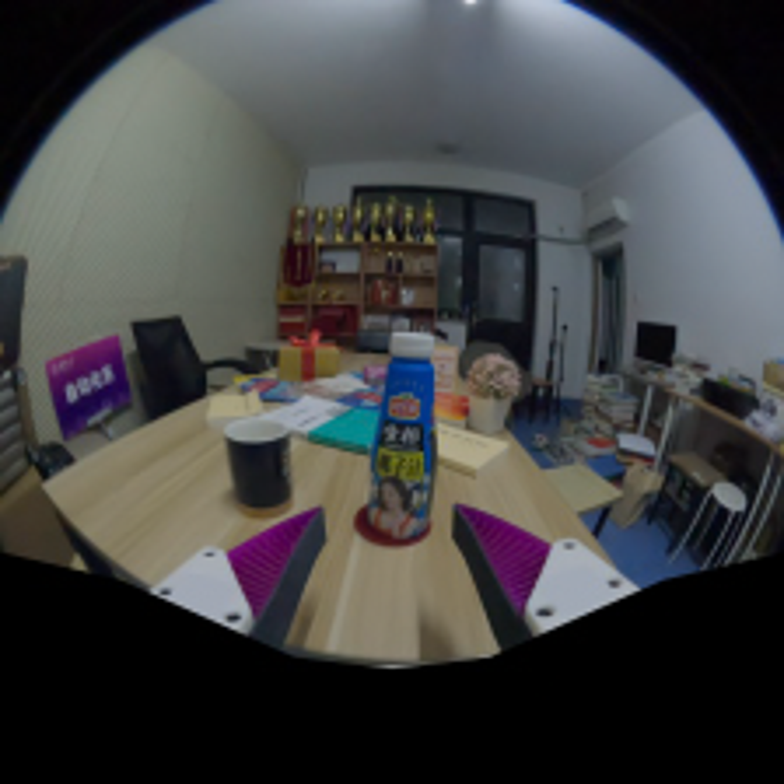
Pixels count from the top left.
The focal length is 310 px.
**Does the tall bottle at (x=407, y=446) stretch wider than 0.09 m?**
Nope.

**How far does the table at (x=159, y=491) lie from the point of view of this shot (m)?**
0.315 m.

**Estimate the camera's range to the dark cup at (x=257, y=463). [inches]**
12.1 in.

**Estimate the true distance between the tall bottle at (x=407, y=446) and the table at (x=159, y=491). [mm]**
356 mm.

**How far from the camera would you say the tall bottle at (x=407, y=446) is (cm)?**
29.0 cm.

